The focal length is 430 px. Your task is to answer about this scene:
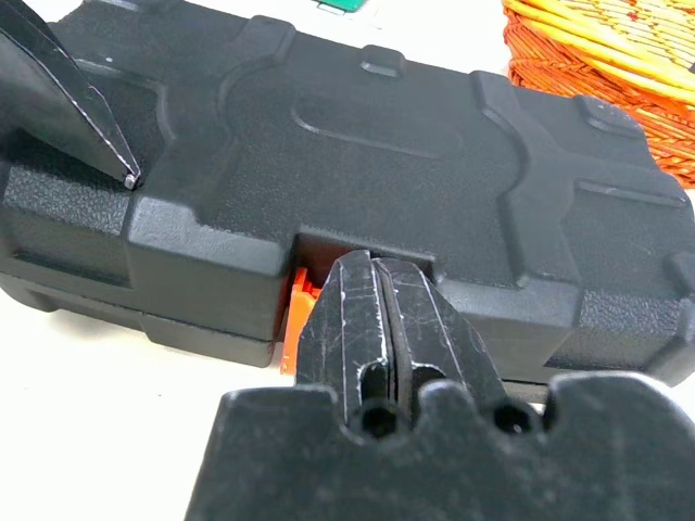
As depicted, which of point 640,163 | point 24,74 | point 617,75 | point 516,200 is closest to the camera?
point 24,74

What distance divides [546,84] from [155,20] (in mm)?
219

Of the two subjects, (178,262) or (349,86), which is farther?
(349,86)

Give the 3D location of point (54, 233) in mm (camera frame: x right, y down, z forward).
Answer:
(-68, -6, 101)

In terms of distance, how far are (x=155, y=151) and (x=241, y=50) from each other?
64 mm

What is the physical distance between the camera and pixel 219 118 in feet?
0.41

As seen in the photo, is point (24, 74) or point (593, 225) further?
point (593, 225)

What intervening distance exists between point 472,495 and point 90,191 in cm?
10.1

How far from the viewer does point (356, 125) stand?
0.460 feet

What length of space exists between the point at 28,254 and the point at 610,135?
20.7cm

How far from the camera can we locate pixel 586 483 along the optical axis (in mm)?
44

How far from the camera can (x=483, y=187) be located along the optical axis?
0.13 metres

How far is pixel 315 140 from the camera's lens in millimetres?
130

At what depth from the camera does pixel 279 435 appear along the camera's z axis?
0.05 metres

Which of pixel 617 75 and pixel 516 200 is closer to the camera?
pixel 516 200

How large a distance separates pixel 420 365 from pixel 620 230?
0.347 ft

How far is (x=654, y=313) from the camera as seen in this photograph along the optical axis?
115 millimetres

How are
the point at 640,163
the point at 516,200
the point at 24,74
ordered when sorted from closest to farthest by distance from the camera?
1. the point at 24,74
2. the point at 516,200
3. the point at 640,163

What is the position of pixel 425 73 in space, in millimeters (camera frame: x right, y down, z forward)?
(34, -76, 177)

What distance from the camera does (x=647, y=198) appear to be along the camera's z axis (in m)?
0.15

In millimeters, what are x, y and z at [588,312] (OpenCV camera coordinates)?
(63, 14, 110)

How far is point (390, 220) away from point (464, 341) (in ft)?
0.17

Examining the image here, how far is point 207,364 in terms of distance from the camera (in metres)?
0.14
